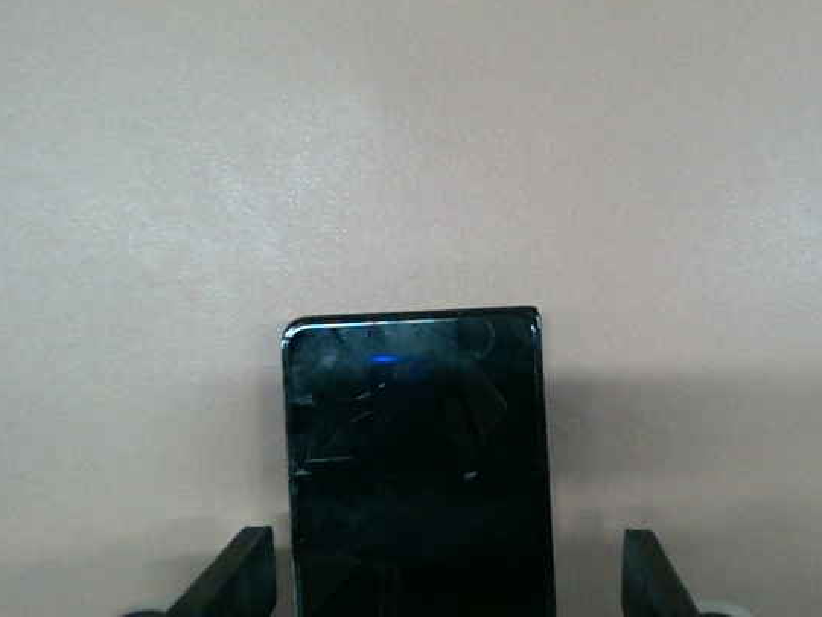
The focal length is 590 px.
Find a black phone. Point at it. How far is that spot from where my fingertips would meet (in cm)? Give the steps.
Where the fingertips would meet: pixel (450, 542), depth ≈ 16.4 cm
Black phone: pixel (419, 479), depth ≈ 14.8 cm
Ahead = object depth - fingertip depth = 14.8 - 16.4 = -1.6 cm
Right of the fingertips ≈ -0.7 cm
Down from the fingertips ≈ -2.2 cm
Total distance = √(ahead² + right² + down²) = √((-1.6)² + (-0.7)² + (-2.2)²) = 2.8 cm
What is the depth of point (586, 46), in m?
0.175
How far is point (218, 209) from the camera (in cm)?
16.0
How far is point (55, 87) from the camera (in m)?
0.155
